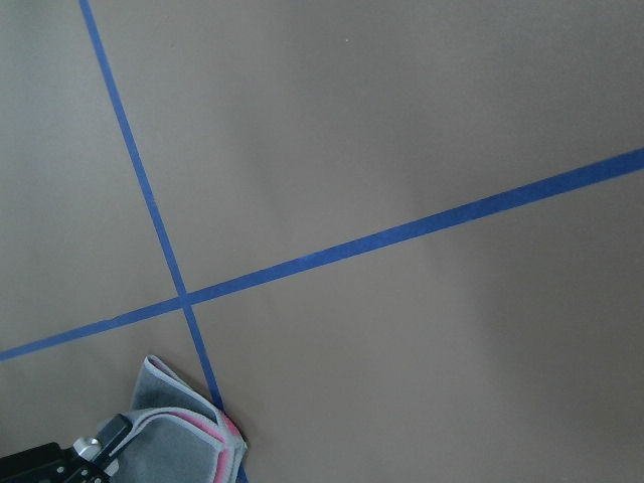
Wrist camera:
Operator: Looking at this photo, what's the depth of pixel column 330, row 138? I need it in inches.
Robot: 12.0 in
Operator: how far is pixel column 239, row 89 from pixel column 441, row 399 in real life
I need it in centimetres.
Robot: 25.2 cm
